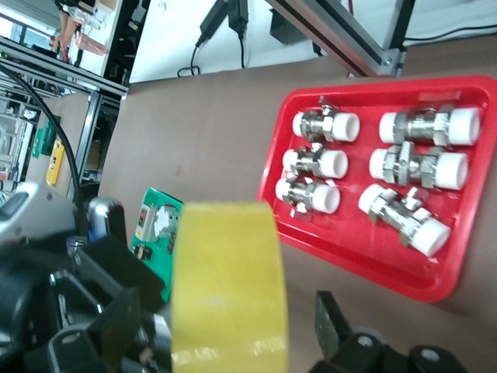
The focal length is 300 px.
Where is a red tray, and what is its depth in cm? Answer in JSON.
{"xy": [344, 238], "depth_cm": 44.2}
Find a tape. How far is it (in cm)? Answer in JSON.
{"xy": [230, 314], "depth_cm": 12.5}
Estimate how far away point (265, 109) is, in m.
0.631
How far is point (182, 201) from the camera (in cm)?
81.3
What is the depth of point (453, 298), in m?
0.339
